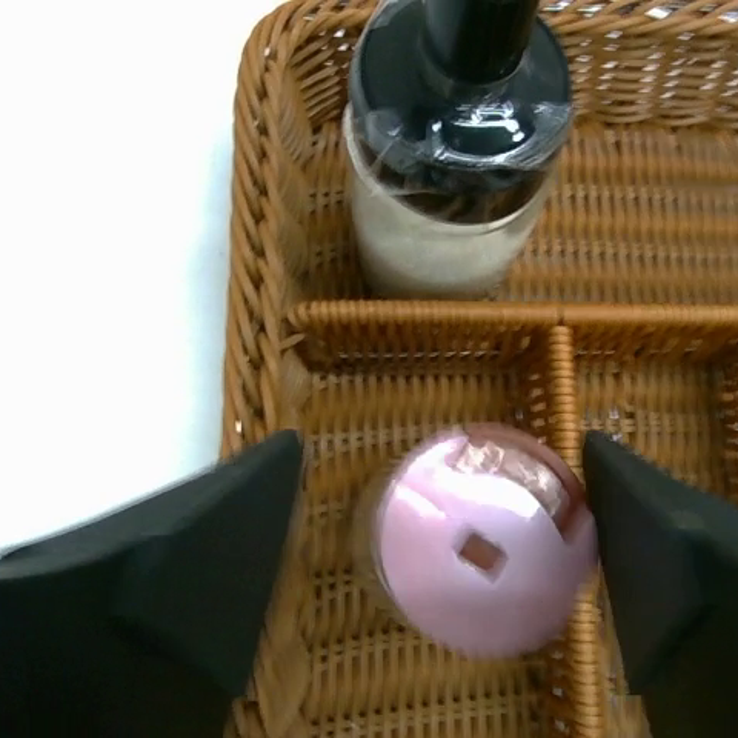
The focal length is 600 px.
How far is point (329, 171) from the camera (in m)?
0.255
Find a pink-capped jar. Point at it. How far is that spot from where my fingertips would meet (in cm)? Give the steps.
Where the fingertips would meet: pixel (438, 444), depth ≈ 14.9 cm
Pink-capped jar: pixel (474, 537), depth ≈ 12.6 cm
Ahead = object depth − fingertip depth = 12.6 − 14.9 = -2.3 cm
Right of the fingertips ≈ 0.8 cm
Down from the fingertips ≈ 1.7 cm
Straight-line distance = √(ahead² + right² + down²) = √((-2.3)² + 0.8² + 1.7²) = 3.0 cm
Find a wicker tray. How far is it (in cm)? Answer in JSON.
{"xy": [731, 291], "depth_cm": 26.2}
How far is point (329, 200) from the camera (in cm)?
25.2
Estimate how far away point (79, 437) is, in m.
0.232
